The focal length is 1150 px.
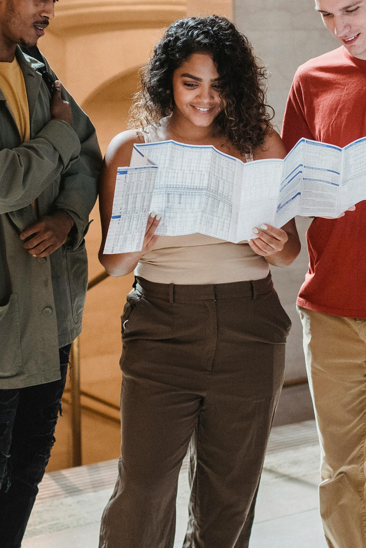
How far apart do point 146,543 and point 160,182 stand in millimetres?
952

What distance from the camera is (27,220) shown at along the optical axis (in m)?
3.02

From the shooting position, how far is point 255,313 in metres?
2.99

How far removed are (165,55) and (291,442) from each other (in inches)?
122

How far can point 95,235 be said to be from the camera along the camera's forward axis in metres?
10.8

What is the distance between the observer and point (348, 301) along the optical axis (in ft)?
10.2

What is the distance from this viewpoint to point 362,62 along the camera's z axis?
123 inches

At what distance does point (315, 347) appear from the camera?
326 cm

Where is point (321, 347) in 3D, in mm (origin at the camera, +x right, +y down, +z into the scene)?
(389, 205, 3234)

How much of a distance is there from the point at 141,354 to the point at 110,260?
260mm

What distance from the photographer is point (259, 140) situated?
3000 millimetres

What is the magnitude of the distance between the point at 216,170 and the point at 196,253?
0.28 meters

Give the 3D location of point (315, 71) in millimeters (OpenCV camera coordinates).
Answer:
(377, -574, 3219)

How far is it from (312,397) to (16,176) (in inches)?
58.8

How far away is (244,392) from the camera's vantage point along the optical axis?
3028 mm

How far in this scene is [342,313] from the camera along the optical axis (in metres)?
3.13

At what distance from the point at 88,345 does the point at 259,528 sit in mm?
6895

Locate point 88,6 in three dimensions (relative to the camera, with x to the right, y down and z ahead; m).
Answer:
(-0.81, -2.28, 9.66)
